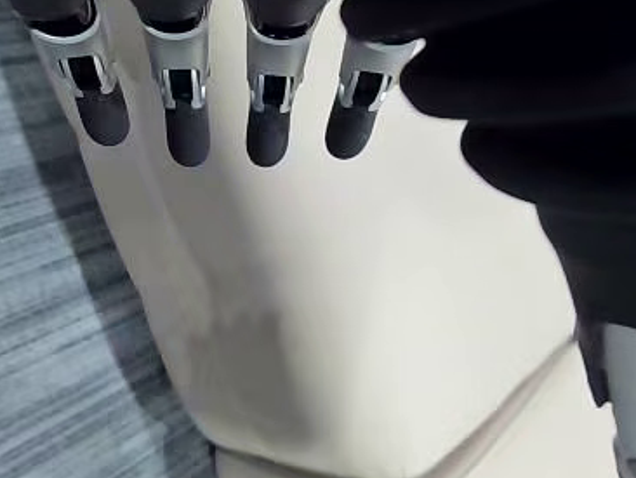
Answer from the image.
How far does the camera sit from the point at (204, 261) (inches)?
20.3 inches
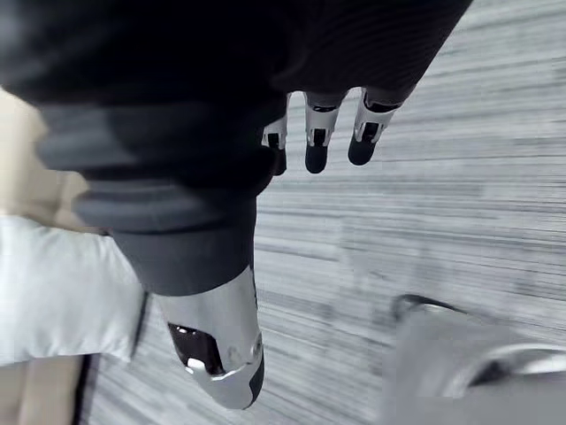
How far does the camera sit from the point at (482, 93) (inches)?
20.5 inches
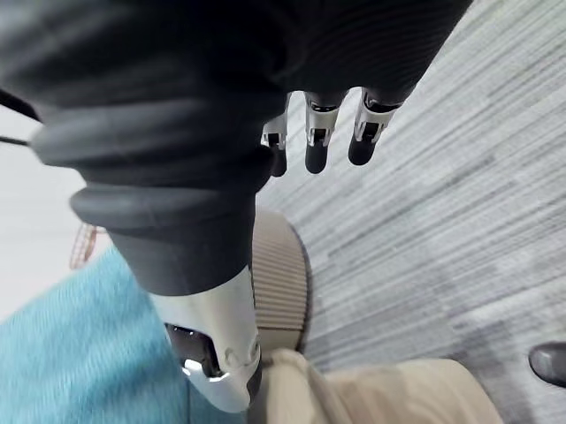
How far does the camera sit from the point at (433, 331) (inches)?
21.2 inches
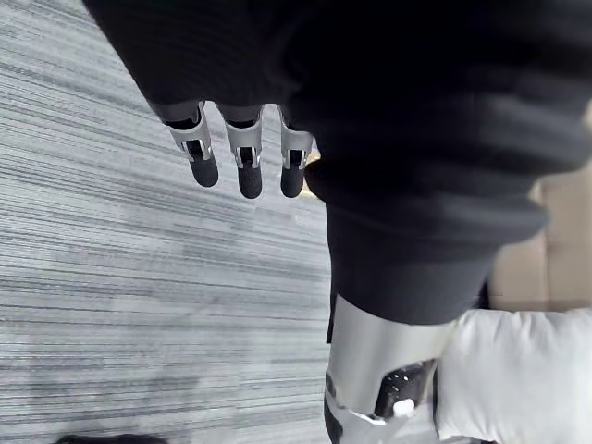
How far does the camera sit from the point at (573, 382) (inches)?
26.6 inches
